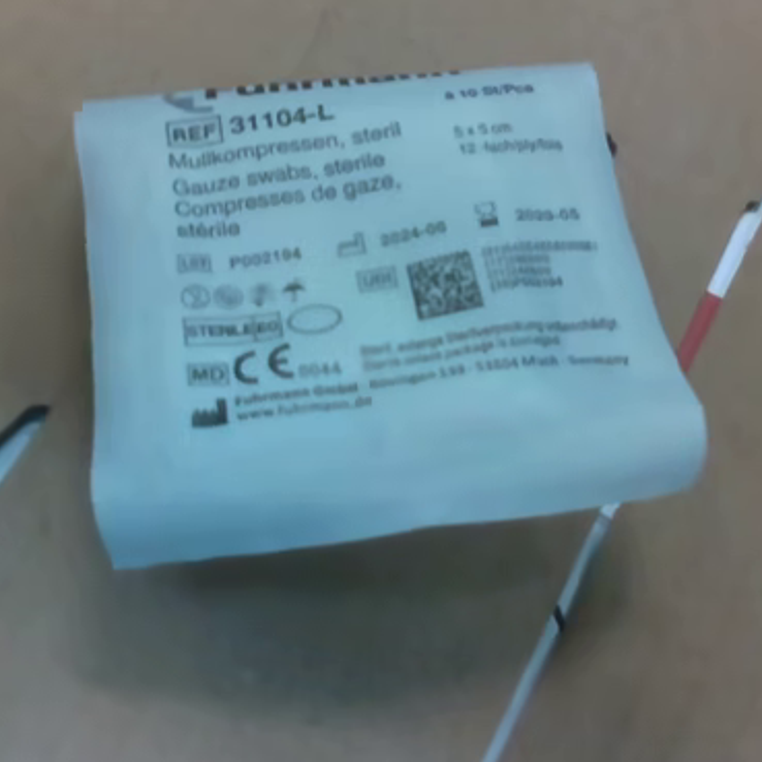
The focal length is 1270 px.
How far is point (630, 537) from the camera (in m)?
0.173
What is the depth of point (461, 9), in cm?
21.1
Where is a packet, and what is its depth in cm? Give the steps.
Location: (376, 310)
Edges: (93, 336), (643, 276)
Size in pixels = sqrt((643 - 93)^2 + (336 - 276)^2) = 553 px
Real size: about 6.9 cm
Depth = focal length * real size / size in pixels = 1270 * 6.9 / 553 = 15.8 cm
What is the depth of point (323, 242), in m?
0.162
